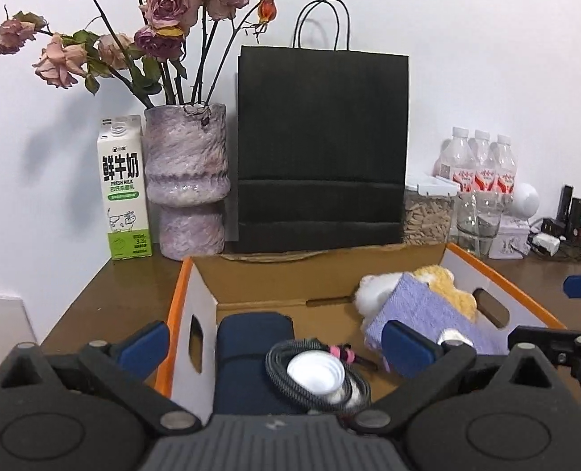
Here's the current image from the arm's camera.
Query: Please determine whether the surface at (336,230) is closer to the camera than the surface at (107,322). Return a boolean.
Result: false
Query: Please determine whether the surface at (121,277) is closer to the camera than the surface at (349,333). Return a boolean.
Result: false
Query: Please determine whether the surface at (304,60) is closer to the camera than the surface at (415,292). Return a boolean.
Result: false
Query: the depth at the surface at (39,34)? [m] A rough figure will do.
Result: 0.43
